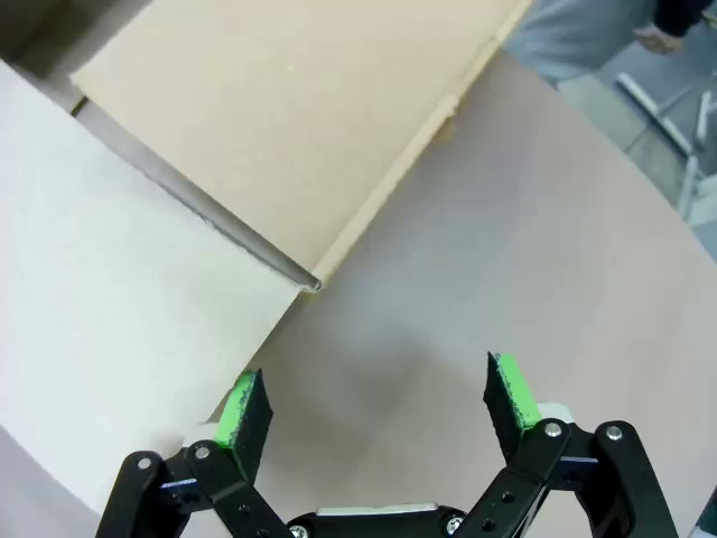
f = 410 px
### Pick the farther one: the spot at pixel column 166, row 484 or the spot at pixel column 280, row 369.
spot at pixel column 280, row 369

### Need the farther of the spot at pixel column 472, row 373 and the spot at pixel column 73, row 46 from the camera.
spot at pixel column 73, row 46

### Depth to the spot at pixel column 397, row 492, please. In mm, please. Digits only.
233

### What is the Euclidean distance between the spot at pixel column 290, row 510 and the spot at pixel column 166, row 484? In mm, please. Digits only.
164

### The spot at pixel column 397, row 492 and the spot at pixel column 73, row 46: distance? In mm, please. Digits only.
487

